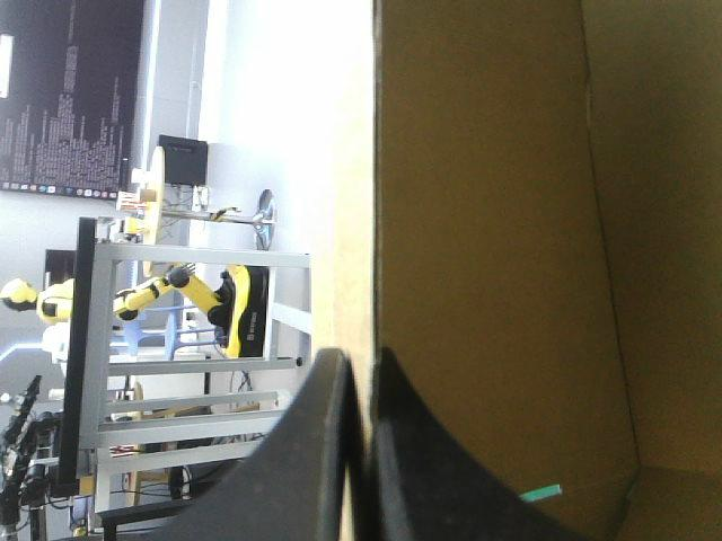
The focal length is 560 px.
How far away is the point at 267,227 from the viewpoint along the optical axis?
13.386 ft

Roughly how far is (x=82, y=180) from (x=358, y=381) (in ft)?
19.383

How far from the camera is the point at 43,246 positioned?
5.250 metres

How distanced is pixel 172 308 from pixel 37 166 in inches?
73.25

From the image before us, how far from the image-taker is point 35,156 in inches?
204.50

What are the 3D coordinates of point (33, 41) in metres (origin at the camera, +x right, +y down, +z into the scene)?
(-2.938, -1.839, 5.123)

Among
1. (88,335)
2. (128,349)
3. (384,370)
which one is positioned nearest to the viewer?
(384,370)

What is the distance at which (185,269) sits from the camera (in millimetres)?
3477

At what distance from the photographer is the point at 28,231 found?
5.195 meters

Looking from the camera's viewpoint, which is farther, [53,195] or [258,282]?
[53,195]

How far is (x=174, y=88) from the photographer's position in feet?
18.559

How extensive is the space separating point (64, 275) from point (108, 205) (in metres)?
0.766

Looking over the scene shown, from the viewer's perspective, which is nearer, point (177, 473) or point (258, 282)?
point (177, 473)

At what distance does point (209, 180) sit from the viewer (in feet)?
18.663

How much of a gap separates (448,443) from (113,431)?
1939mm

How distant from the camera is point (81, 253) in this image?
170.5 cm

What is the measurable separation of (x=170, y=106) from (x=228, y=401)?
3.745m

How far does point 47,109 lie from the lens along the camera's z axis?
521.0cm

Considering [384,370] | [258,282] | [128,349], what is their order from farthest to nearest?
[128,349] > [258,282] > [384,370]

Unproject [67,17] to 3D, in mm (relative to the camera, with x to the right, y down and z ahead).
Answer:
(-2684, -2096, 5228)

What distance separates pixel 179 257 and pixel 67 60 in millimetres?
4101

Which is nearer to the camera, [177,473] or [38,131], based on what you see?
[177,473]

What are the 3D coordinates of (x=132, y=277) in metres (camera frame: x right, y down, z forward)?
(-1.940, 0.304, 4.857)
